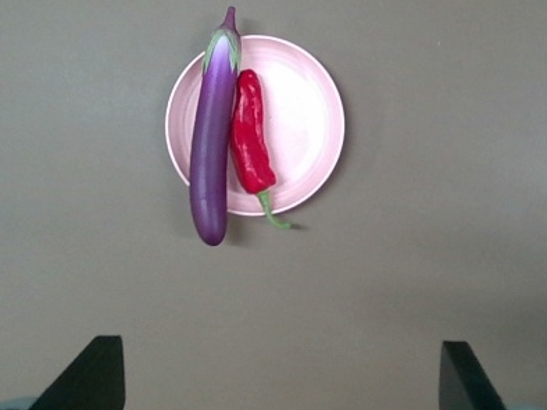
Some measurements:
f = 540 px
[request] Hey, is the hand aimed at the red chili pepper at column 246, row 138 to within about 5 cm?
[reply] no
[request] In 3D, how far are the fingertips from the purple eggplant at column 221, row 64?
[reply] 43.3 cm
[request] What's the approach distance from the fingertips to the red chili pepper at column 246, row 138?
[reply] 41.8 cm
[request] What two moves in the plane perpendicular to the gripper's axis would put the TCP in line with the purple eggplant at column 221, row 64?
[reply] left: 8.8 cm, then up: 13.4 cm
